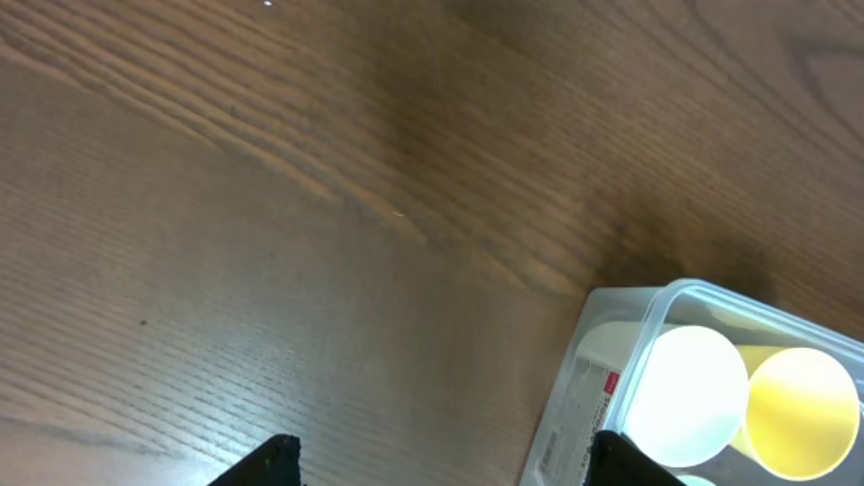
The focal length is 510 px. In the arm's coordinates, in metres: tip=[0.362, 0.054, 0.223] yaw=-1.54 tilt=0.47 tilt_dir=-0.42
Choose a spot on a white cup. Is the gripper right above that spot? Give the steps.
White cup: pixel (684, 395)
Where the gripper would land: (352, 321)
Error right in the picture ≈ 0.175 m
Error up in the picture ≈ -0.033 m
Picture right, in the arm's axes = (cos(yaw), sin(yaw)) = (cos(-1.54), sin(-1.54)) = (0.031, -1.000)
Picture up, in the arm's axes = (-sin(yaw), cos(yaw)) = (1.000, 0.031)
Move = error right · picture right + error up · picture up = 0.175 · (0.031, -1.000) + (-0.033) · (1.000, 0.031) = (-0.028, -0.176) m
Target = tip + move = (0.362, 0.054) + (-0.028, -0.176) = (0.334, -0.122) m
Distance to move = √((-0.028)² + (-0.176)²) = 0.178 m
Lined up (within 0.02 m)? 0.178 ≥ 0.02, so no
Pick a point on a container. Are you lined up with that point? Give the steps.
Container: pixel (563, 443)
Where the gripper would land: (352, 321)
Error right in the picture ≈ 0.121 m
Error up in the picture ≈ -0.069 m
Picture right, in the arm's axes = (cos(yaw), sin(yaw)) = (cos(-1.54), sin(-1.54)) = (0.031, -1.000)
Picture up, in the arm's axes = (-sin(yaw), cos(yaw)) = (1.000, 0.031)
Move = error right · picture right + error up · picture up = 0.121 · (0.031, -1.000) + (-0.069) · (1.000, 0.031) = (-0.065, -0.123) m
Target = tip + move = (0.362, 0.054) + (-0.065, -0.123) = (0.297, -0.069) m
Distance to move = √((-0.065)² + (-0.123)²) = 0.139 m
Lined up (within 0.02 m)? 0.139 ≥ 0.02, so no
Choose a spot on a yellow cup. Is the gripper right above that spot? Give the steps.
Yellow cup: pixel (799, 412)
Where the gripper would land: (352, 321)
Error right in the picture ≈ 0.261 m
Error up in the picture ≈ -0.050 m
Picture right, in the arm's axes = (cos(yaw), sin(yaw)) = (cos(-1.54), sin(-1.54)) = (0.031, -1.000)
Picture up, in the arm's axes = (-sin(yaw), cos(yaw)) = (1.000, 0.031)
Move = error right · picture right + error up · picture up = 0.261 · (0.031, -1.000) + (-0.050) · (1.000, 0.031) = (-0.042, -0.263) m
Target = tip + move = (0.362, 0.054) + (-0.042, -0.263) = (0.320, -0.209) m
Distance to move = √((-0.042)² + (-0.263)²) = 0.266 m
Lined up (within 0.02 m)? 0.266 ≥ 0.02, so no
